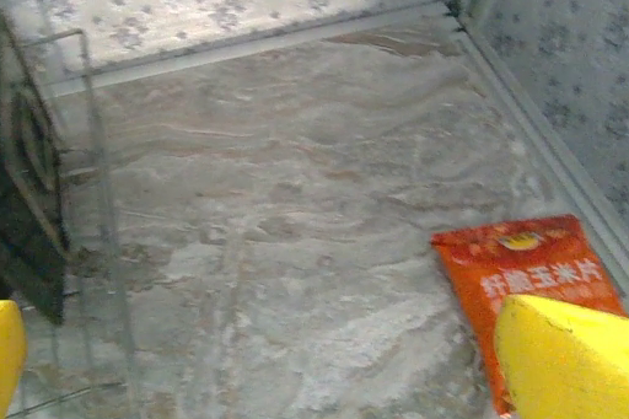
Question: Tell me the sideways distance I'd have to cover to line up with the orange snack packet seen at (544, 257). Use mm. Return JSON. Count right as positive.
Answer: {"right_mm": 229}

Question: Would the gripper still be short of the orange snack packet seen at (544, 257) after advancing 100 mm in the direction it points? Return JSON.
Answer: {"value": true}

